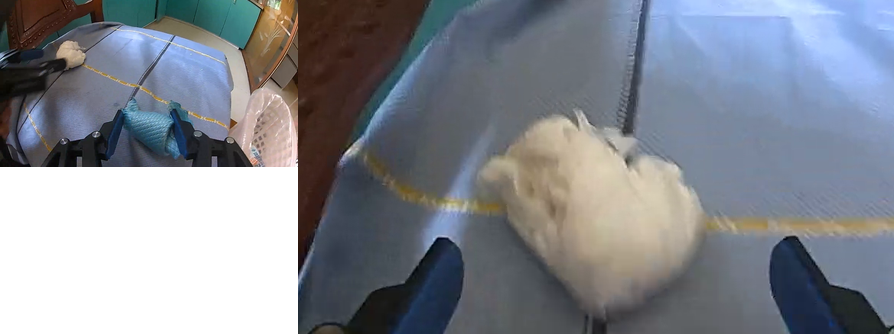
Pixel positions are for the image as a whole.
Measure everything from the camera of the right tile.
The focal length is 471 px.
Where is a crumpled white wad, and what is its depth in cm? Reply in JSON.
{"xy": [601, 214], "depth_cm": 12.4}
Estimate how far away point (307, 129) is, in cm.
11.1
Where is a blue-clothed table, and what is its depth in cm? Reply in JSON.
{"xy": [786, 59], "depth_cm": 21.2}
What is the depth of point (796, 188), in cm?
16.8
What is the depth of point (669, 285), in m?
0.151
